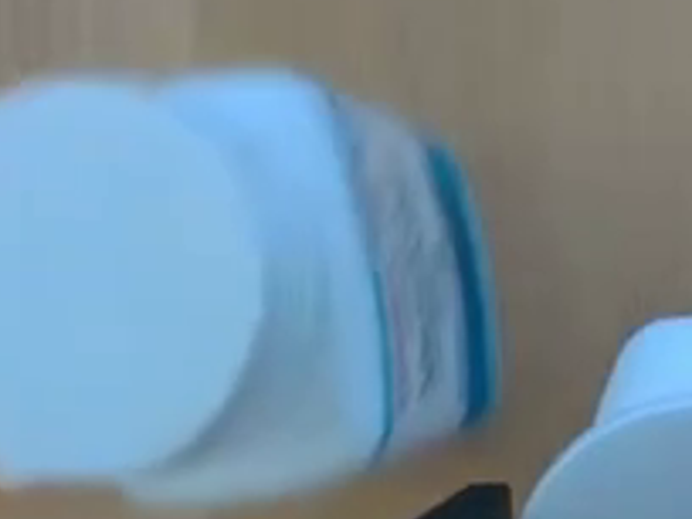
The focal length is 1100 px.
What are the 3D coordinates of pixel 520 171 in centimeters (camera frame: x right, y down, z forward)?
(3.0, -1.5, 18.8)

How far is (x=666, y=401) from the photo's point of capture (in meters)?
0.093

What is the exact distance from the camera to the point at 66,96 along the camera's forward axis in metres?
0.117

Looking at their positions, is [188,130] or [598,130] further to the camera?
[598,130]

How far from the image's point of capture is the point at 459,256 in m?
0.171

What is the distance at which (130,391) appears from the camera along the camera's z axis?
4.60 inches

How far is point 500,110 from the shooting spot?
0.190m

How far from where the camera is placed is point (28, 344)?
0.393 feet

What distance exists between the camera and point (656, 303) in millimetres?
177

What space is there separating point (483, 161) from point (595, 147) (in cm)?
2.0

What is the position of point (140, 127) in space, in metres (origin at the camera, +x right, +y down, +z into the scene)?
(-0.019, -0.012, 0.114)

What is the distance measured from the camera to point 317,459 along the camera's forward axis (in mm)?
136

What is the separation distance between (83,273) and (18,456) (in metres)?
0.019

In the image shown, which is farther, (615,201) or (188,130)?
(615,201)

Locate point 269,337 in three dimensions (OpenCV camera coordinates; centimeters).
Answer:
(-0.7, 0.8, 11.8)

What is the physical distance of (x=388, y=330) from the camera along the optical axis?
0.141 metres

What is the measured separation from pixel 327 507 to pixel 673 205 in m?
0.079

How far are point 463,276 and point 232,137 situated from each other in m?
0.063

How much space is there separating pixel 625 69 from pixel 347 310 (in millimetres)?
77

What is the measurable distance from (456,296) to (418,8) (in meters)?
0.058
